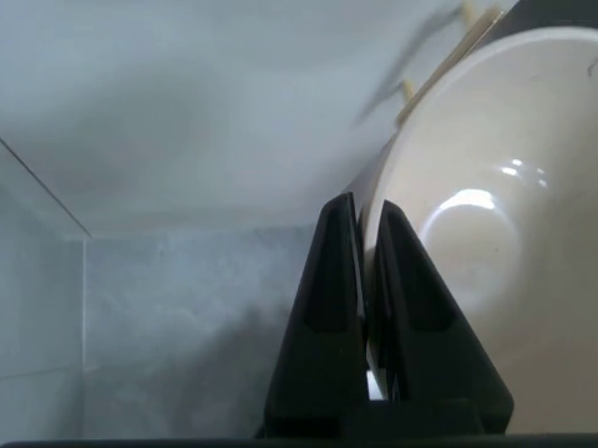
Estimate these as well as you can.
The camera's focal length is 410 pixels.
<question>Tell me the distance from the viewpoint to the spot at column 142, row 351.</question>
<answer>approximately 79.0 cm</answer>
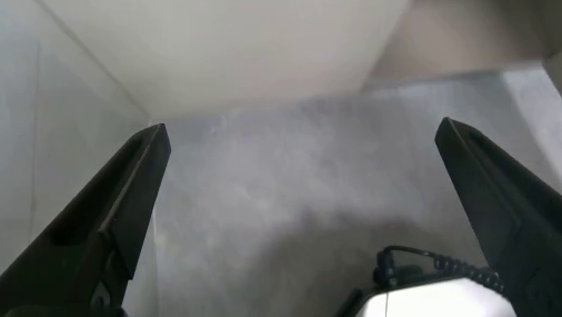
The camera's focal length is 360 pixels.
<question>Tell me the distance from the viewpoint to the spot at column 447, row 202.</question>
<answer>approximately 75.7 cm</answer>
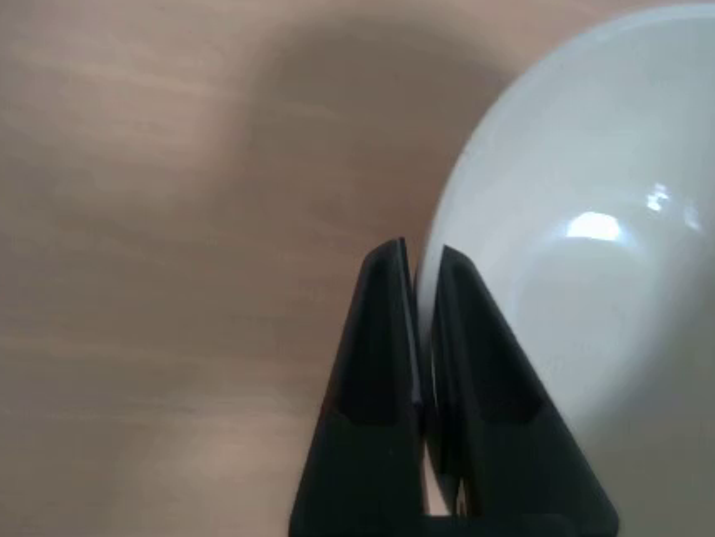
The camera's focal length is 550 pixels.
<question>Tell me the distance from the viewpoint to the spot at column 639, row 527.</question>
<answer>approximately 13.7 cm</answer>
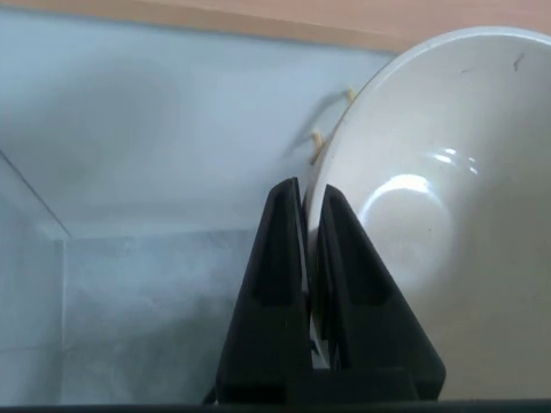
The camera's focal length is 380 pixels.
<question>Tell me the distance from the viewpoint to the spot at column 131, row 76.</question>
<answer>approximately 26.0 cm</answer>
